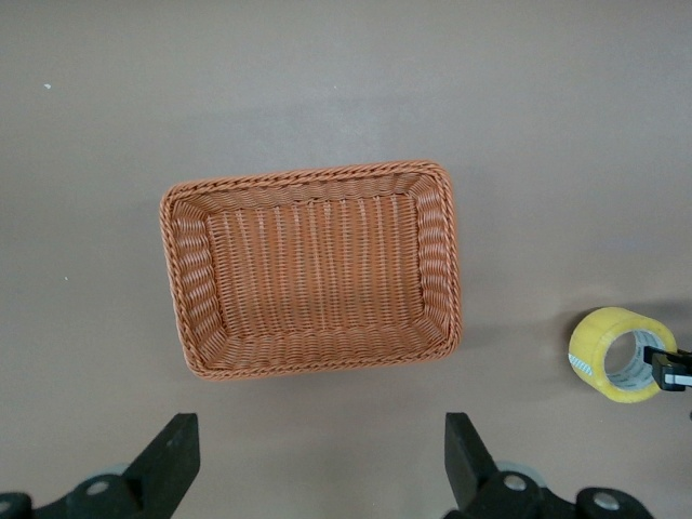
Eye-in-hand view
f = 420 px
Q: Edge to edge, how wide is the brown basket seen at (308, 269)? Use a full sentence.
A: The estimated width of the brown basket seen at (308, 269) is 33.6 centimetres.
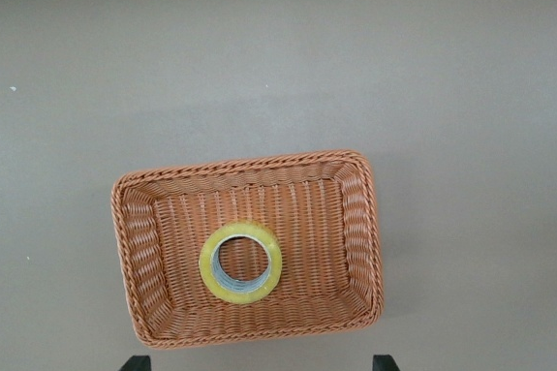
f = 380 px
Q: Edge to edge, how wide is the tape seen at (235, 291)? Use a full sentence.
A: The estimated width of the tape seen at (235, 291) is 11.1 centimetres.
